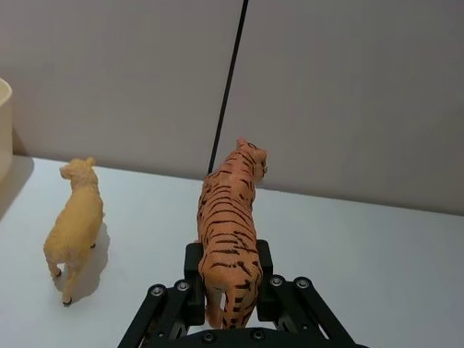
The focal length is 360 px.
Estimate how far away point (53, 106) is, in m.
0.369
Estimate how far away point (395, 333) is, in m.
0.296
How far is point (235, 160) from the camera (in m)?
0.182
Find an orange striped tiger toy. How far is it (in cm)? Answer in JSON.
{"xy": [232, 222], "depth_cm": 15.9}
